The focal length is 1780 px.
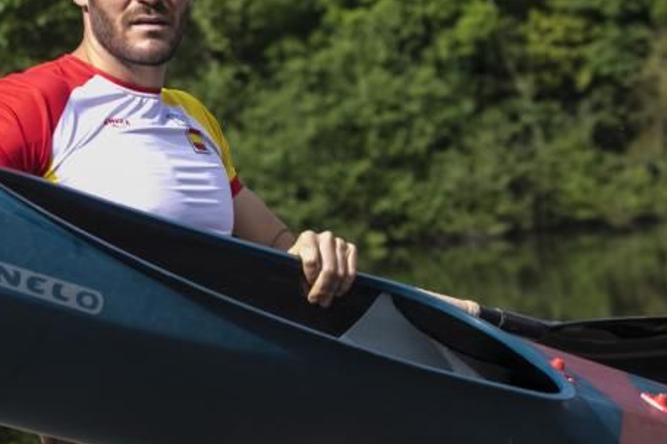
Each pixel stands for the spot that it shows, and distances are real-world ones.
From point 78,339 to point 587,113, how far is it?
47943 mm

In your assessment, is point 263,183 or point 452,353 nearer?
point 452,353

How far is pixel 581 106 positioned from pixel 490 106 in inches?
102

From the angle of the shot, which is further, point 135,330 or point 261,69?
point 261,69

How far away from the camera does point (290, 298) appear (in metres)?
3.28

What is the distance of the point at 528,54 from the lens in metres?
51.8

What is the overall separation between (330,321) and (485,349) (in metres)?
0.30

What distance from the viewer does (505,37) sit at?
2045 inches

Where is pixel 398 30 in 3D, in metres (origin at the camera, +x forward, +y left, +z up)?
(50.27, -1.80, 5.39)

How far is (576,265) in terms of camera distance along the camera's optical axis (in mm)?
39210

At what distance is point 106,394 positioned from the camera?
301cm

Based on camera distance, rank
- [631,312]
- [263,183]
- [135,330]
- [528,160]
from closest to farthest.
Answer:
[135,330], [631,312], [263,183], [528,160]

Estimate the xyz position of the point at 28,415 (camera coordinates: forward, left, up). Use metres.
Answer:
(3.05, 0.52, -0.33)

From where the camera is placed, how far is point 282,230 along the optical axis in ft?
10.9

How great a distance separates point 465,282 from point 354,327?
33.1 metres

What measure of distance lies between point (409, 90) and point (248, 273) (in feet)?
141

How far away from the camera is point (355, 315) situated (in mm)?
3296

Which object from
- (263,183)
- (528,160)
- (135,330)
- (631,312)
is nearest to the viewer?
(135,330)

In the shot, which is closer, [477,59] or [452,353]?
[452,353]

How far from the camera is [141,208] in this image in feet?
9.92

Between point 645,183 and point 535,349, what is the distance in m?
44.9

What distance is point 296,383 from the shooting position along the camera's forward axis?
3084mm

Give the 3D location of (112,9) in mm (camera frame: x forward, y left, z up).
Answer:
(3024, 377, 363)
